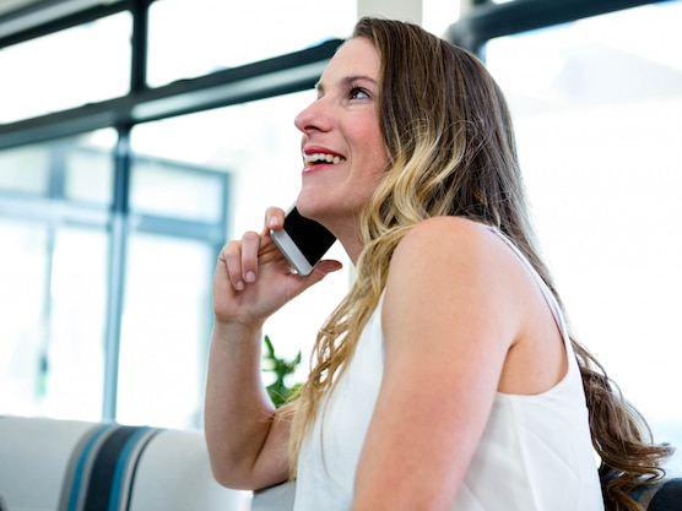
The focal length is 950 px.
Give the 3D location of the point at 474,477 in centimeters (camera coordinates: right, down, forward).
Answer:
(14, 24, 102)

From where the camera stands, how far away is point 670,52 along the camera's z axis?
2567 millimetres

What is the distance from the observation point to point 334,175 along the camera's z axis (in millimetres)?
1328

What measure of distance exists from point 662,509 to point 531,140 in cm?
188

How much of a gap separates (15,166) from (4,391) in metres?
1.12

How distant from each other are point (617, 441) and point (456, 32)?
1.81 meters

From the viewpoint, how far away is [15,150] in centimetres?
474

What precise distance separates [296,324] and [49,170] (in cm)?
184

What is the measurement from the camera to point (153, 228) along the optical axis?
4.35 metres

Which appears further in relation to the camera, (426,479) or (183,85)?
(183,85)

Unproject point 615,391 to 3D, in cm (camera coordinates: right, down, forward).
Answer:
(37, 19, 130)

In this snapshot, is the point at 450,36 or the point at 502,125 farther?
the point at 450,36

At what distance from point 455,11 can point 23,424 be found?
1.69 m

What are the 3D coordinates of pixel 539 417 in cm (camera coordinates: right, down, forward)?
(21, 17, 101)

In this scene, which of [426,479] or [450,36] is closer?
[426,479]

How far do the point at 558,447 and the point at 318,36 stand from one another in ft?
8.15

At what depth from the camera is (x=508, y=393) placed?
1.01m

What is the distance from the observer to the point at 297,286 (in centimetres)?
158

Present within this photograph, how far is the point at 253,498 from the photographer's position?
1.53 metres

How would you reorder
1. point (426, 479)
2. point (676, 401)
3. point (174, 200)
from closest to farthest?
point (426, 479)
point (676, 401)
point (174, 200)

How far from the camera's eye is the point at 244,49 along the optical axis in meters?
3.59

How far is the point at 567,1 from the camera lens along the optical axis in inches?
104

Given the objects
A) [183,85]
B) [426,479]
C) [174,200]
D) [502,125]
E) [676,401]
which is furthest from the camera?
[174,200]
